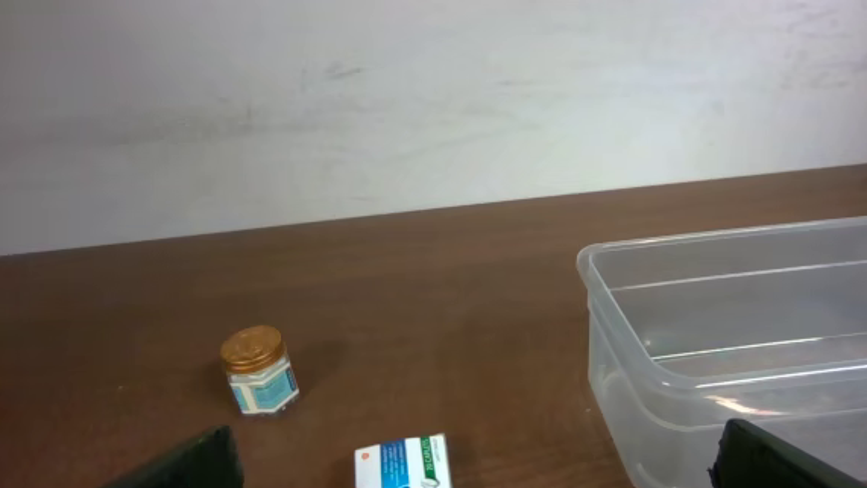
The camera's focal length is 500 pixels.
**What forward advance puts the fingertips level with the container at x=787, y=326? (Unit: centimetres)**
22.5 centimetres

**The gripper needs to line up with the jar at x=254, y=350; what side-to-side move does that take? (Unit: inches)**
left: 5.9 inches

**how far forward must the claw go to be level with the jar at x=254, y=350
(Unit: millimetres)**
196 millimetres

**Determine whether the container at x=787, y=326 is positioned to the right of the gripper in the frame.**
yes

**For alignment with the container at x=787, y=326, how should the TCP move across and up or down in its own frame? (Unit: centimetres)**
right: 21.5 centimetres and down: 11.3 centimetres

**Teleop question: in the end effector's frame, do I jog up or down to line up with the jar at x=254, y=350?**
down

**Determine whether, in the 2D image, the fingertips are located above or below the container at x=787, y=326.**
below

